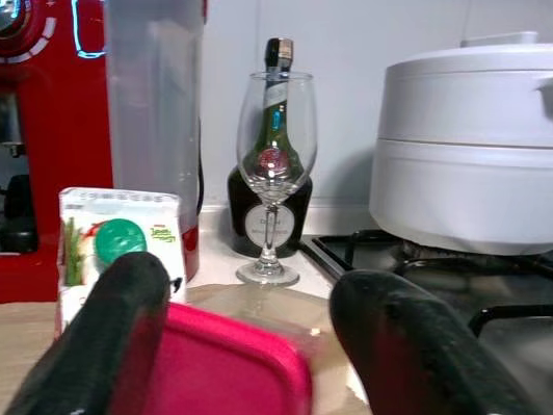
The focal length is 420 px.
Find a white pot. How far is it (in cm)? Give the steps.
Pixel: (464, 198)
Edge pixels: (459, 250), (465, 146)
Apparent size = √((465 - 459)² + (250 - 146)²) = 104 px
Actual size ≈ 9.1 cm
Depth = focal length × actual size / apparent size = 420 × 9.1 / 104 = 36.8 cm
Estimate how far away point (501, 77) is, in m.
0.34
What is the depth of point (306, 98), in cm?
39.0
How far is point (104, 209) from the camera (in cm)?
22.7
